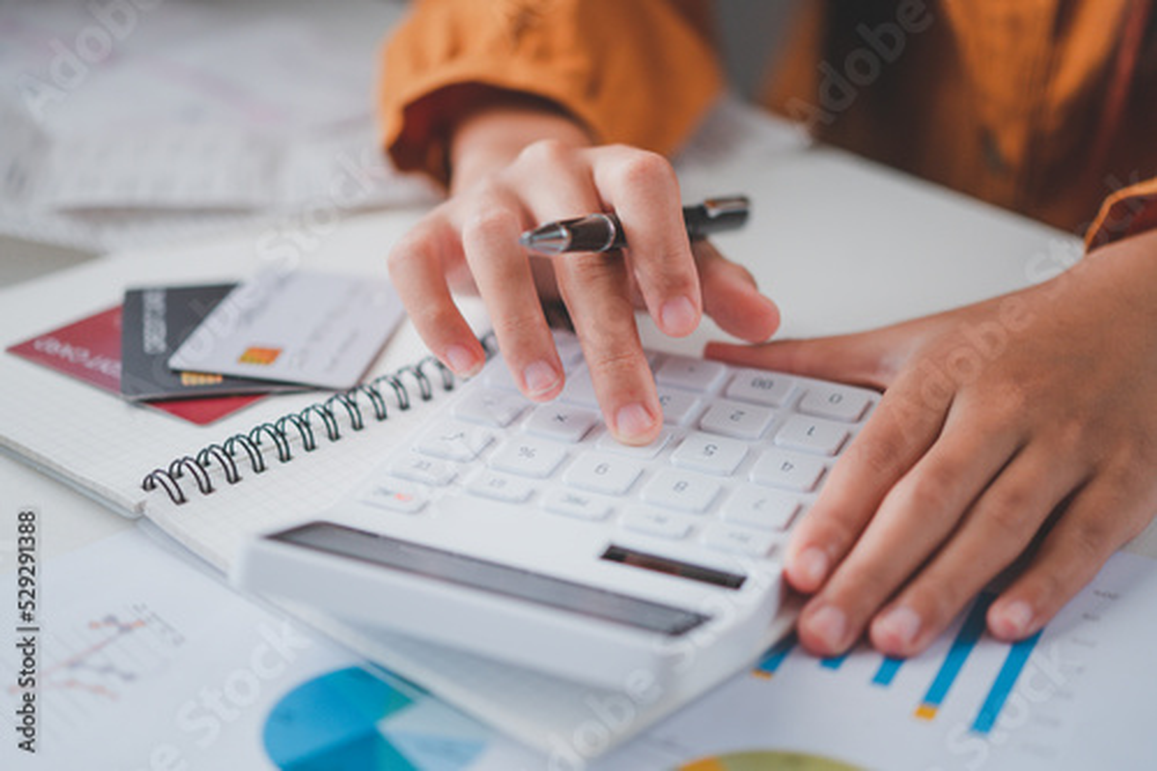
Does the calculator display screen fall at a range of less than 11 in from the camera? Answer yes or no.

no

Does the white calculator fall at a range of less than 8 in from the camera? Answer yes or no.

no

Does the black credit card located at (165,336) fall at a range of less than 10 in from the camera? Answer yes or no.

no

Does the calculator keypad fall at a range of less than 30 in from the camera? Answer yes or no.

yes

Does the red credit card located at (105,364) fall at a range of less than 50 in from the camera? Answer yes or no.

yes

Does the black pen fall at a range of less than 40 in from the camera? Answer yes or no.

yes

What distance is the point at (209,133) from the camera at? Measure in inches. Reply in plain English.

28.0 in, roughly.

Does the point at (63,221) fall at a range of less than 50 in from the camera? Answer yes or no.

yes

